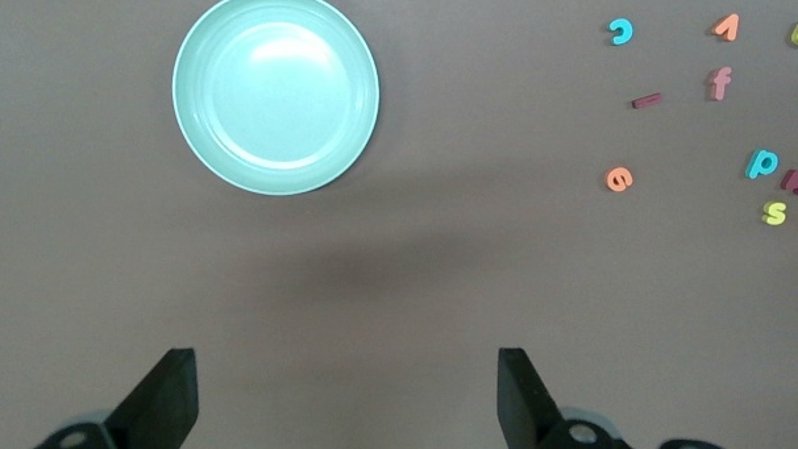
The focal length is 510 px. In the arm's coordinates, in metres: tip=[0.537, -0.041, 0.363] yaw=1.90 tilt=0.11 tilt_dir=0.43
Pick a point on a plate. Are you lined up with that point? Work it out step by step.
Plate: pixel (275, 82)
Where the gripper would land: (366, 155)
Offset right in the image ≈ -0.087 m
Offset up in the image ≈ 0.076 m
Image right, in the arm's axes = (cos(yaw), sin(yaw)) = (cos(1.90), sin(1.90)) = (-0.323, 0.946)
Image up, in the arm's axes = (-sin(yaw), cos(yaw)) = (-0.946, -0.323)
Move = offset right · image right + offset up · image up = -0.087 · (-0.323, 0.946) + 0.076 · (-0.946, -0.323) = (-0.044, -0.107) m
Goal = tip + move = (0.537, -0.041) + (-0.044, -0.107) = (0.493, -0.148) m
Length of the move = √((-0.044)² + (-0.107)²) = 0.116 m
Lined up (within 0.02 m)? 0.116 ≥ 0.02, so no
